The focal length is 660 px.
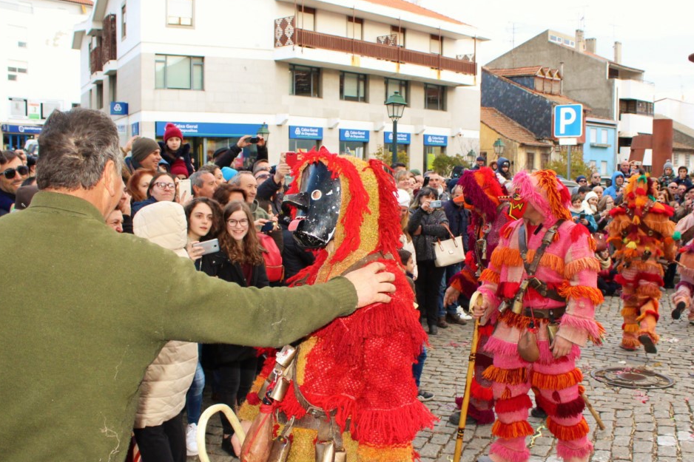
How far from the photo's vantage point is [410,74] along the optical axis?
107 feet

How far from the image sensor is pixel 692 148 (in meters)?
50.0

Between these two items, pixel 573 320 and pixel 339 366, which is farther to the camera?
pixel 573 320

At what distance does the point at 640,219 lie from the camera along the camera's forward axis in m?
8.22

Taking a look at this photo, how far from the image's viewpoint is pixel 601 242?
10.3m

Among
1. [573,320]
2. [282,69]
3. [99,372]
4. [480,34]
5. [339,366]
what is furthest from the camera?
[480,34]

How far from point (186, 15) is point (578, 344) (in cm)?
2620

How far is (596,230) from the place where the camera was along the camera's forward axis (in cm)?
1305

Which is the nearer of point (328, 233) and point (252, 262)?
point (328, 233)

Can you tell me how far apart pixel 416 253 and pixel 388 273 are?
634cm

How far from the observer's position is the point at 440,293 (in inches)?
368

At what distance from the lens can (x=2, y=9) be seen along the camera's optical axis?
46.9 m

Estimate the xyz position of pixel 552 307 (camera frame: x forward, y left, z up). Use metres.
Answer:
(4.63, -1.46, -0.55)

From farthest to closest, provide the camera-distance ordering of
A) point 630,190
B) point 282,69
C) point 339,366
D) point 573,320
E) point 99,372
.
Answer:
1. point 282,69
2. point 630,190
3. point 573,320
4. point 339,366
5. point 99,372

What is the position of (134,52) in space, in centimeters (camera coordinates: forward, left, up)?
(2721, 866, 727)

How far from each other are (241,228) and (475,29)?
109ft

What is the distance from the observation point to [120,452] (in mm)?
1904

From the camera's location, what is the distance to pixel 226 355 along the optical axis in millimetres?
5012

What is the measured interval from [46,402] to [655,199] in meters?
8.07

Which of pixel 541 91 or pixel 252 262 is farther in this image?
pixel 541 91

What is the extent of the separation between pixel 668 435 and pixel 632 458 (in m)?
0.66

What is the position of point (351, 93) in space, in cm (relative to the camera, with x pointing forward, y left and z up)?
(3190, -25, 665)

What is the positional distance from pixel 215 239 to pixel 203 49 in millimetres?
24151
